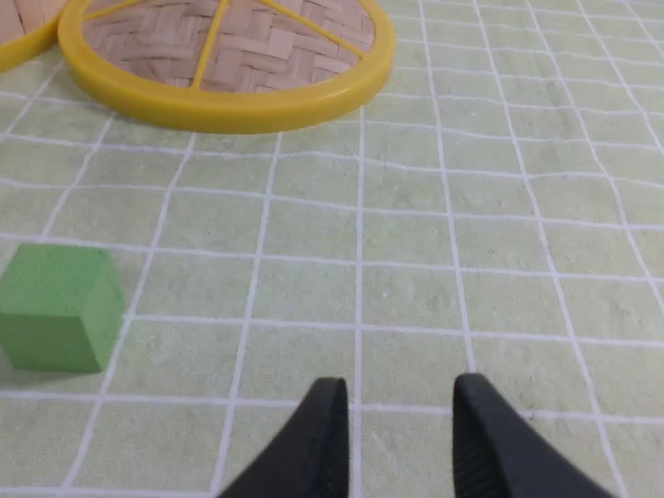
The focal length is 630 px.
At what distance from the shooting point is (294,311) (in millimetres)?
281

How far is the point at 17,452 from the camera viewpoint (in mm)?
228

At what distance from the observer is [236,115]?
367mm

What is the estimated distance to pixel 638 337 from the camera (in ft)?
0.919

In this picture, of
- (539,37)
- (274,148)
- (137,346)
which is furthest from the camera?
(539,37)

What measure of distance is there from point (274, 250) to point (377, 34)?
0.682ft

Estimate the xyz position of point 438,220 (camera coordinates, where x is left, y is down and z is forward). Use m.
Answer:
(-0.057, -0.015, 0.331)

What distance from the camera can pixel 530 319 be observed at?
0.284 meters

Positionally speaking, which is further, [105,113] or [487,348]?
[105,113]

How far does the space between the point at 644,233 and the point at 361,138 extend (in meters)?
0.170

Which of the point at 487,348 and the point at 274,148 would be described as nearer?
the point at 487,348

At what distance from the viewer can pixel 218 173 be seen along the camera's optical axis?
0.347m

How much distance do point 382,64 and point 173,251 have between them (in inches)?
7.77

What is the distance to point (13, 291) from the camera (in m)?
0.236

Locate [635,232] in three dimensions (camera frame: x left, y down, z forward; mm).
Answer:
(-165, -9, 333)

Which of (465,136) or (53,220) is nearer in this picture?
(53,220)

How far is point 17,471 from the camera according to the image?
0.223 meters

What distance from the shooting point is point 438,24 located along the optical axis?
19.66 inches

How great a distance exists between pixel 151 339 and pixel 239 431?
0.192 ft

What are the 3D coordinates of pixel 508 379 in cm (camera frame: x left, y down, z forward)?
(-7.5, 5.5, 26.0)

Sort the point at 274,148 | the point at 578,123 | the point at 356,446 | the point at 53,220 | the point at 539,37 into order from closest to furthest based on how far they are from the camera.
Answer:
the point at 356,446
the point at 53,220
the point at 274,148
the point at 578,123
the point at 539,37

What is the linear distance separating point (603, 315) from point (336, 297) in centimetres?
12.6

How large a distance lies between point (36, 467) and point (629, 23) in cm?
53.5
